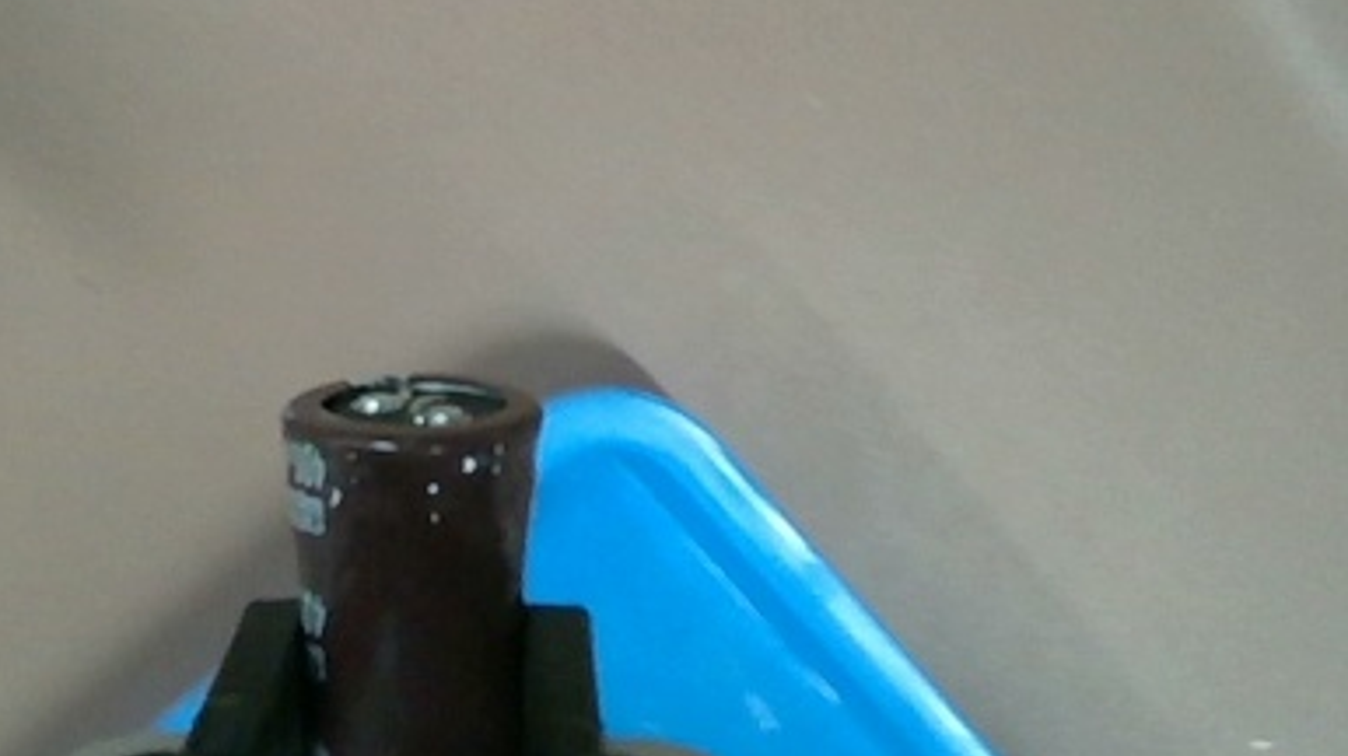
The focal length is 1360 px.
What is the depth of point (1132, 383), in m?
0.38
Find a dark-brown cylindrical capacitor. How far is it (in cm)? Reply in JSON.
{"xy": [407, 666], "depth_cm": 14.4}
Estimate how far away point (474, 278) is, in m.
0.36
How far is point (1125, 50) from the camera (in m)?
0.36
